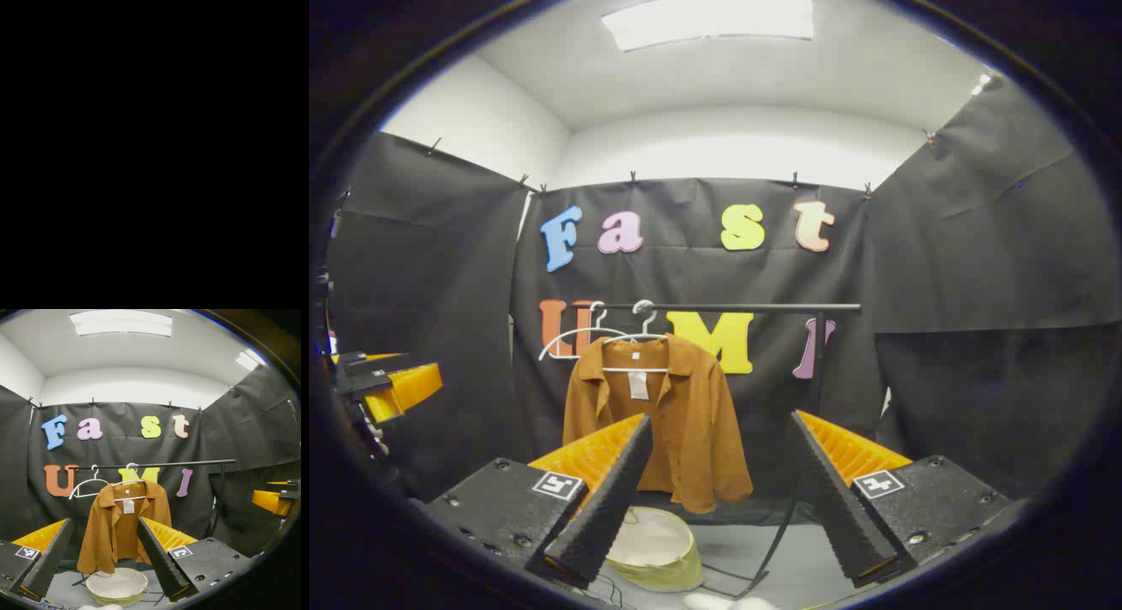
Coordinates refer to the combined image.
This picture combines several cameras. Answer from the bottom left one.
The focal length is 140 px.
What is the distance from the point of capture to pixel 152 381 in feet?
5.381

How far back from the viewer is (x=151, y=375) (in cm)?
165.8

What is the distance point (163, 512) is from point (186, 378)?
1.996 meters

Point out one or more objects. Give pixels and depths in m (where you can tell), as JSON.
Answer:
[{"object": "black rail", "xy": [156, 465]}, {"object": "laundry hamper", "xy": [118, 586]}, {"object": "brown shirt", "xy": [123, 526], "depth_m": 0.559}, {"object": "white hanger", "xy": [132, 480]}]

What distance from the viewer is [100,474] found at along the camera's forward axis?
0.962m

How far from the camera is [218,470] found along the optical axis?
1.040 meters

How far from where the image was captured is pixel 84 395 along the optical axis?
1.361m

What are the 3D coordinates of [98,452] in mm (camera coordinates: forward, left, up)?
(981, 405, 63)

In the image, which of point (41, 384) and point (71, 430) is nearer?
point (71, 430)

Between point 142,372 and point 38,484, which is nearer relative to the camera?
point 38,484

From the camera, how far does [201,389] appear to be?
1.594m

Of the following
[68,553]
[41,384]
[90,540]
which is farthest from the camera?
[41,384]

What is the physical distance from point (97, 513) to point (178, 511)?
0.785 metres

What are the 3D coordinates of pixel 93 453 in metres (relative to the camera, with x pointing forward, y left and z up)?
(0.967, 0.439, 0.056)

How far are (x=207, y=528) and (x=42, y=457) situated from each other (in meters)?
1.630

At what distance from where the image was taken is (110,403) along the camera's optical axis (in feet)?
3.462

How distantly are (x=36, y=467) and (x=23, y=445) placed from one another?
24.0 centimetres

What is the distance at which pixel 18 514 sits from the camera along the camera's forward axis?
20.44 inches
